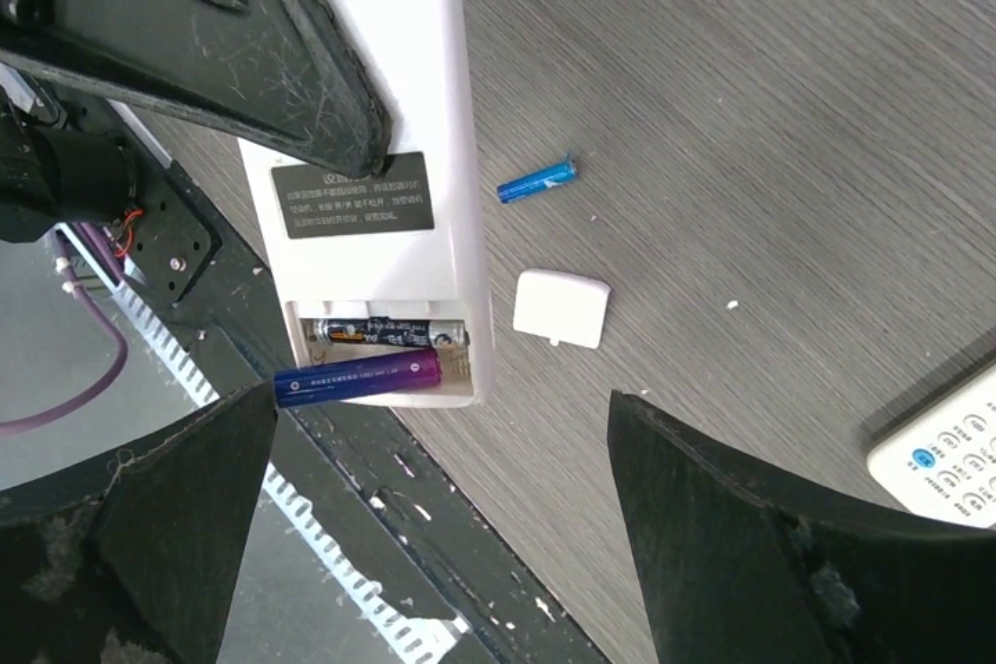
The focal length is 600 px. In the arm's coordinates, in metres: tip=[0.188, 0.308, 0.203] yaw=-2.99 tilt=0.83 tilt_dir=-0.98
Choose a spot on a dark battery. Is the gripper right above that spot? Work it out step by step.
Dark battery: at (375, 331)
Going straight down, the gripper lands at: (446, 396)
Offset right in the image ≈ -0.017 m
Offset up in the image ≈ 0.017 m
Image right, in the arm's axes = (cos(yaw), sin(yaw)) = (cos(-2.99), sin(-2.99)) = (-0.989, -0.151)
Image up, in the arm's axes = (-sin(yaw), cos(yaw)) = (0.151, -0.989)
Move = offset right * image right + offset up * image up = -0.017 * (-0.989, -0.151) + 0.017 * (0.151, -0.989) = (0.019, -0.014) m
Target = tip + move = (0.188, 0.308) + (0.019, -0.014) = (0.207, 0.294) m
Distance to move = sqrt(0.019^2 + (-0.014)^2) = 0.024 m
Lined up (within 0.02 m)? 0.024 >= 0.02, so no
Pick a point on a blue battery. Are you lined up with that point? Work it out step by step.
Blue battery: at (558, 173)
Going straight down, the gripper lands at: (446, 396)
Offset right in the image ≈ -0.018 m (measured in the arm's xy plane; from this camera angle, the point appears right of the landing spot)
Offset up in the image ≈ 0.075 m
Image right, in the arm's axes = (cos(yaw), sin(yaw)) = (cos(-2.99), sin(-2.99)) = (-0.989, -0.151)
Image up, in the arm's axes = (-sin(yaw), cos(yaw)) = (0.151, -0.989)
Move = offset right * image right + offset up * image up = -0.018 * (-0.989, -0.151) + 0.075 * (0.151, -0.989) = (0.029, -0.071) m
Target = tip + move = (0.188, 0.308) + (0.029, -0.071) = (0.217, 0.237) m
Distance to move = sqrt(0.029^2 + (-0.071)^2) = 0.077 m
Lined up (within 0.02 m)? 0.077 >= 0.02, so no
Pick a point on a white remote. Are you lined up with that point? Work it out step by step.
White remote: at (949, 464)
Going straight down, the gripper lands at: (446, 396)
Offset right in the image ≈ 0.154 m
Offset up in the image ≈ -0.050 m
Image right, in the arm's axes = (cos(yaw), sin(yaw)) = (cos(-2.99), sin(-2.99)) = (-0.989, -0.151)
Image up, in the arm's axes = (-sin(yaw), cos(yaw)) = (0.151, -0.989)
Move = offset right * image right + offset up * image up = 0.154 * (-0.989, -0.151) + (-0.050) * (0.151, -0.989) = (-0.160, 0.026) m
Target = tip + move = (0.188, 0.308) + (-0.160, 0.026) = (0.028, 0.334) m
Distance to move = sqrt((-0.160)^2 + 0.026^2) = 0.162 m
Lined up (within 0.02 m)? 0.162 >= 0.02, so no
